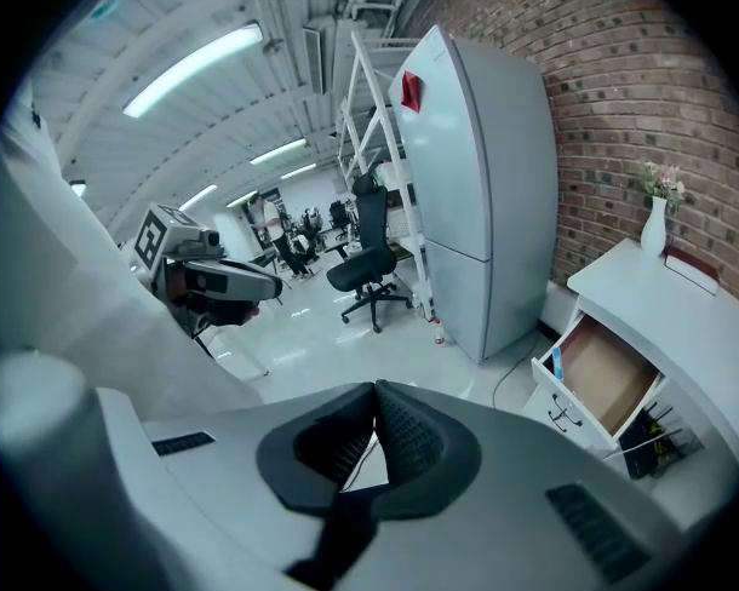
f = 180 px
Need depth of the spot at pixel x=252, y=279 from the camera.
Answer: 0.185 meters or so.
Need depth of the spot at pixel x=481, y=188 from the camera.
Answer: 0.514 meters or so.
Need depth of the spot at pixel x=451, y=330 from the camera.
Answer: 1.283 meters or so.
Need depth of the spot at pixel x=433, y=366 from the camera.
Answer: 1.174 meters or so.
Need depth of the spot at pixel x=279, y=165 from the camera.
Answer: 4.725 meters or so.
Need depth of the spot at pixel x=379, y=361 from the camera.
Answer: 1.354 meters or so.
